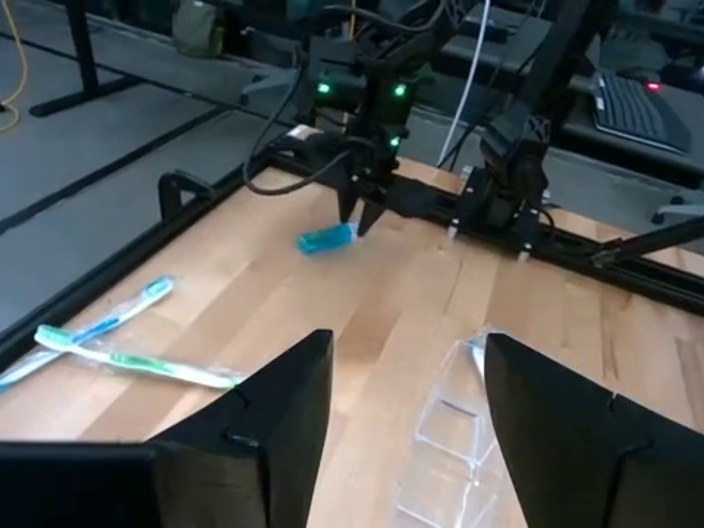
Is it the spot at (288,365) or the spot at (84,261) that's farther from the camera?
The spot at (84,261)
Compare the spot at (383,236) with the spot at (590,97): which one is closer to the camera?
The spot at (383,236)
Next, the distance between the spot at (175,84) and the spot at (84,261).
Approximately 70.7 inches
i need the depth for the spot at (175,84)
Approximately 122.8 inches
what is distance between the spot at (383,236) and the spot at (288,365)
Approximately 22.9 inches
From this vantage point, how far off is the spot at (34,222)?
Approximately 74.2 inches
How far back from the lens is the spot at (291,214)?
Approximately 26.3 inches
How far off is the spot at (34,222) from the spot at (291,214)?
Approximately 66.4 inches
